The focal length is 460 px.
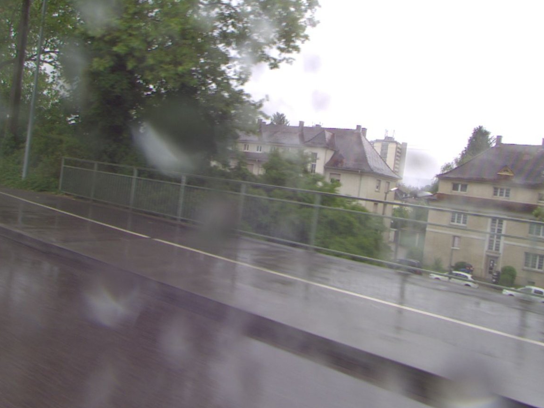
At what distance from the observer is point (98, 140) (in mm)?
16314

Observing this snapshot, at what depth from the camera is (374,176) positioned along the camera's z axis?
2266 inches

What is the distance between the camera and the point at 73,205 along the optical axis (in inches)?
547

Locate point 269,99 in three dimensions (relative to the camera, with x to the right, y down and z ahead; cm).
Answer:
(-10, -368, 1672)

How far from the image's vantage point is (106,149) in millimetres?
16308

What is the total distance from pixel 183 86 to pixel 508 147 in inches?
1875

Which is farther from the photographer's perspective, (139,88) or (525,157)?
(525,157)

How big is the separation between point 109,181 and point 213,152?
353cm

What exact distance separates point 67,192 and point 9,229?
304 inches

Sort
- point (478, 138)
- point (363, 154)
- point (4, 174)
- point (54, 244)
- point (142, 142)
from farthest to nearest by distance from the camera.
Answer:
point (478, 138) → point (363, 154) → point (4, 174) → point (142, 142) → point (54, 244)

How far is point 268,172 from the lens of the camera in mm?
17584

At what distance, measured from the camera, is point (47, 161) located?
55.8 feet

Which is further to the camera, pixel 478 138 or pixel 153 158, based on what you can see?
pixel 478 138

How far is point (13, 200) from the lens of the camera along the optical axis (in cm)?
1329

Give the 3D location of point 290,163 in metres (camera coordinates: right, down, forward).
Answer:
(0.69, -1.50, 17.88)

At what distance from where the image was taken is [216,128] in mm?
15785

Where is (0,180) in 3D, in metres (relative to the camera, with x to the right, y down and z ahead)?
(-10.87, -0.90, 18.44)

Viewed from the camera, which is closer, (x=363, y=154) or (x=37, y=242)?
(x=37, y=242)

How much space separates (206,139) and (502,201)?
42767 millimetres

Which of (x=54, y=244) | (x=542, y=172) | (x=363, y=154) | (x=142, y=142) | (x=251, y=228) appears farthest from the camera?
(x=363, y=154)

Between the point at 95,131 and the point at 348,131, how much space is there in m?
50.3

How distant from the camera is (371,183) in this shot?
187 ft

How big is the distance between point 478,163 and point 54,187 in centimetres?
4763
